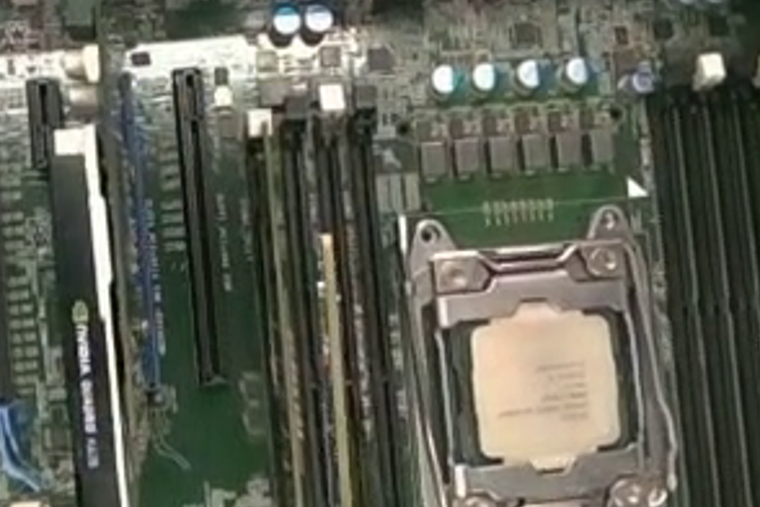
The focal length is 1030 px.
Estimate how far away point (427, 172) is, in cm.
30.2
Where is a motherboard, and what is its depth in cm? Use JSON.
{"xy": [221, 278], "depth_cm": 29.5}
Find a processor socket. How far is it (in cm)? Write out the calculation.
Location: (541, 412)
Endpoints: (411, 396), (658, 370)
Size in pixels = √((658 - 411)² + (396 - 370)²) = 248 px
Real size ≈ 7.5 cm
Depth = focal length × real size / size in pixels = 1030 × 7.5 / 248 = 31.1 cm
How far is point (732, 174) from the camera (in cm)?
31.4
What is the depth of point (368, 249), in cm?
29.9
